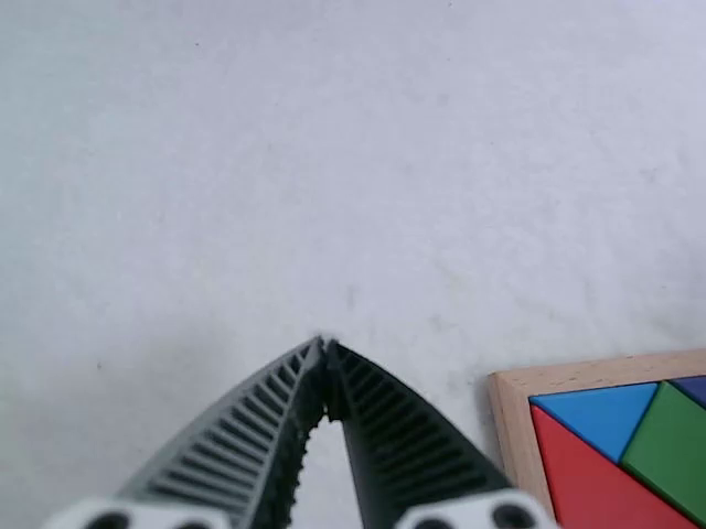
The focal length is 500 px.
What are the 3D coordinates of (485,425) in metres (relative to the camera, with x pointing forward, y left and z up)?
(0.172, -0.046, -0.055)

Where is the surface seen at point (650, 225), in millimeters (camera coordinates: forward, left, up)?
(208, -123, 17)

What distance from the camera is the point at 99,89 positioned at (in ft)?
0.708

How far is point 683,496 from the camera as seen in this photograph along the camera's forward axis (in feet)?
0.515

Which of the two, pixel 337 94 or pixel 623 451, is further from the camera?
pixel 337 94

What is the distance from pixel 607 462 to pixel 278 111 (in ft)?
0.599

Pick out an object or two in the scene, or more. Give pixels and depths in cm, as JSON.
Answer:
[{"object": "tray", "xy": [510, 402], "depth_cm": 16.9}]

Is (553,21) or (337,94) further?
(553,21)

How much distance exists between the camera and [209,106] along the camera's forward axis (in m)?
0.217

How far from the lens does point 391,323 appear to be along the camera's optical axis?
0.184m

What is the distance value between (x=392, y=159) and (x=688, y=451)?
0.492 ft

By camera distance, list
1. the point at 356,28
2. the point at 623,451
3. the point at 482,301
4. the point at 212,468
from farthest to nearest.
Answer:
the point at 356,28
the point at 482,301
the point at 623,451
the point at 212,468

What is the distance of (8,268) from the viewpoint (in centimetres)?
18.3

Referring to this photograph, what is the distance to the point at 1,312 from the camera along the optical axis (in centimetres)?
17.6

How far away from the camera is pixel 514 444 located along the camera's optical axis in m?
0.164

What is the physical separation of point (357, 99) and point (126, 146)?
3.95 inches

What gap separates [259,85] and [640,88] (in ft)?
0.583

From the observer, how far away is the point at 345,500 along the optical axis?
0.160 m
